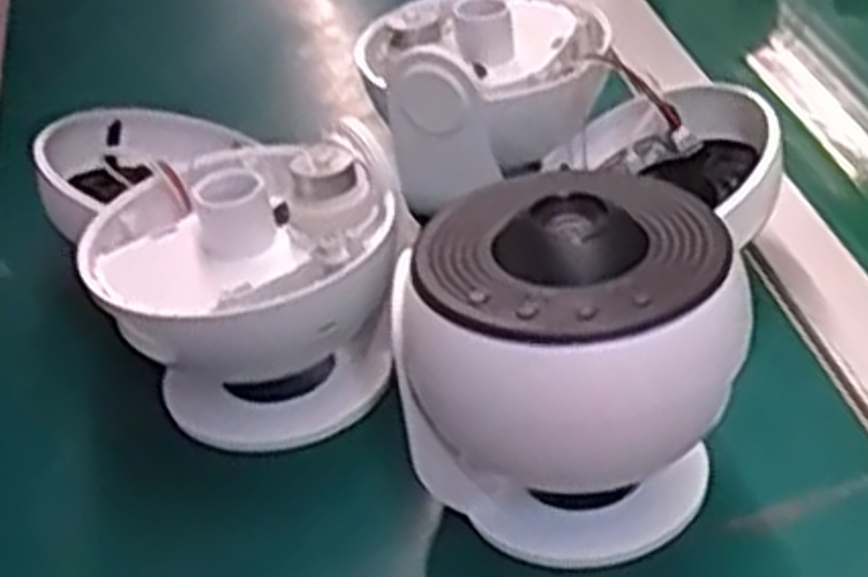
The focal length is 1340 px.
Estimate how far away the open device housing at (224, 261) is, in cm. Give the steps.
Endpoints: (48, 218), (414, 220)
True size: about 14.7 cm
Size in the image = sqrt((414 - 48)^2 + (220 - 218)^2) = 366 px
Distance from the camera = focal length * true size / size in the image = 1340 * 14.7 / 366 = 53.8 cm
